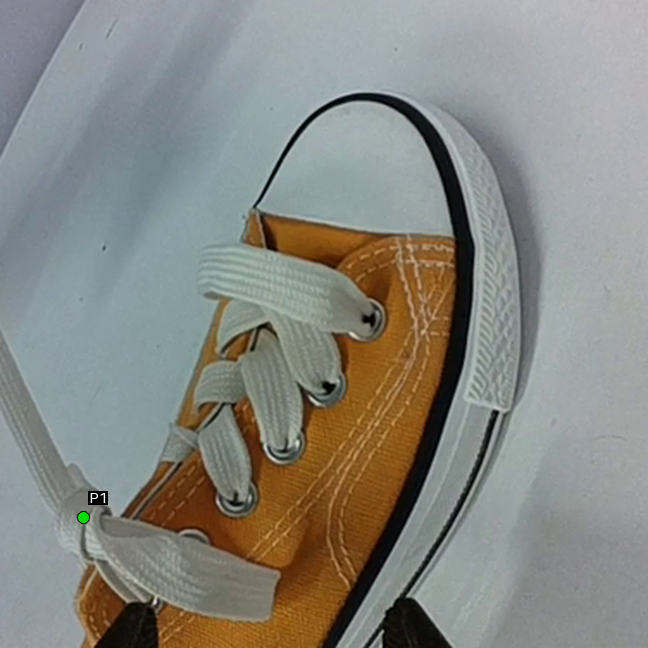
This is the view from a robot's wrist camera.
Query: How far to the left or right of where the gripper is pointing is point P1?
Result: left 4.2 centimetres
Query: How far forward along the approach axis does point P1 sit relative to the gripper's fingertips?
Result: about 2.6 centimetres
